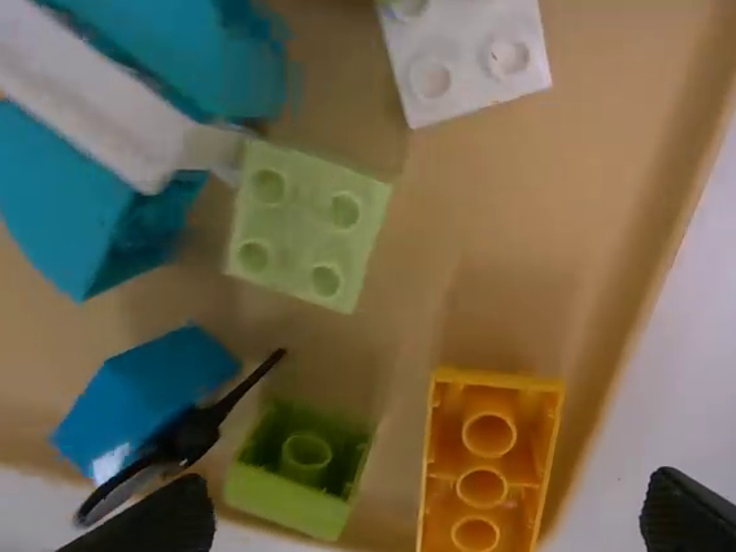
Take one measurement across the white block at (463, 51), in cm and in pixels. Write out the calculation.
Real span ≈ 3.1 cm
Edge pixels: (393, 67), (542, 35)
Apparent span = √((542 - 393)² + (67 - 35)²) = 152 px
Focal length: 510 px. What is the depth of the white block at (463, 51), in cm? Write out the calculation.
Distance = focal length · real span / apparent span = 510 · 3.1 / 152 = 10.4 cm
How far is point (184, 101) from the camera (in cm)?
9.2
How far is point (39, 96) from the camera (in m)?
0.083
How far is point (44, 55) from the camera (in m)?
0.082
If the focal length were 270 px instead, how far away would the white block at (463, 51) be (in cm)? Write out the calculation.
Distance = focal length · real span / apparent span = 270 · 3.1 / 152 = 5.5 cm
